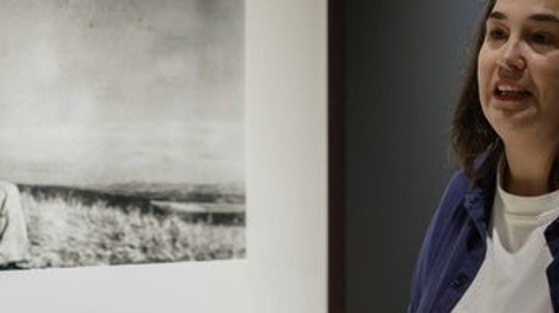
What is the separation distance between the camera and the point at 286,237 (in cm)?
306

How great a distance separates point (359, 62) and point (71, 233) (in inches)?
30.3

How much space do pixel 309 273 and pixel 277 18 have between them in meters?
0.58

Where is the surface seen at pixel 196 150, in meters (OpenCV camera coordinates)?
(-0.18, -0.01, 2.97)

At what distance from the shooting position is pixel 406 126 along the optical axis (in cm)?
317

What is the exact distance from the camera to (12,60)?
9.26 feet

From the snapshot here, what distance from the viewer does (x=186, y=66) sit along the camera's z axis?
2.95m

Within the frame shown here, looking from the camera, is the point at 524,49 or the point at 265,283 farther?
the point at 265,283

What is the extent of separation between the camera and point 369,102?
3140 millimetres

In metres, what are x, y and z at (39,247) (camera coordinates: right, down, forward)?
(-0.51, 0.20, 2.87)

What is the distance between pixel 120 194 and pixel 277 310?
451 millimetres

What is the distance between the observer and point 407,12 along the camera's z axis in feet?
10.4

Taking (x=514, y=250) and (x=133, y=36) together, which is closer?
(x=514, y=250)

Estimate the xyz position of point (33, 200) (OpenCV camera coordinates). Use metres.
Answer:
(-0.53, 0.10, 2.86)

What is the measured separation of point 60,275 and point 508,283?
122 cm

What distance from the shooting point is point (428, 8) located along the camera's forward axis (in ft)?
10.4

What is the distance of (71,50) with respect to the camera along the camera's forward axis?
287 centimetres

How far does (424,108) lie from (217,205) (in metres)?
0.55

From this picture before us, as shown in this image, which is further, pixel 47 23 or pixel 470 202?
pixel 47 23

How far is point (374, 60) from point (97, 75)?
656mm

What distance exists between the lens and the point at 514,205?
79.4 inches
